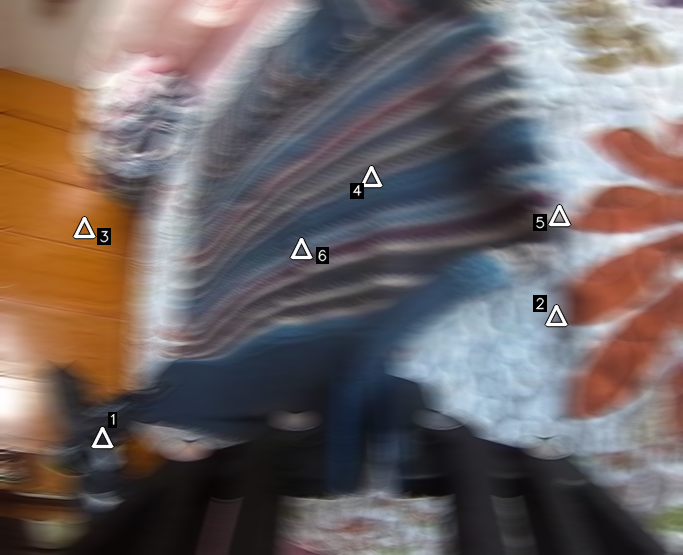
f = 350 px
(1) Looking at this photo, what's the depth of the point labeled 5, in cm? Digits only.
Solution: 15.2
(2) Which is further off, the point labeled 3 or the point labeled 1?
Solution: point labeled 3
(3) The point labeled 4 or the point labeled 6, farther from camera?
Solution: point labeled 6
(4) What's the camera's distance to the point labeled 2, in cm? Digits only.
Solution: 15.1
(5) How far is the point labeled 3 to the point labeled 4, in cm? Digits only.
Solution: 210.5
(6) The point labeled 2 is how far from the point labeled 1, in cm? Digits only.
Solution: 41.0
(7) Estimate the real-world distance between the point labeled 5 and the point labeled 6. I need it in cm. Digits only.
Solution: 20.5
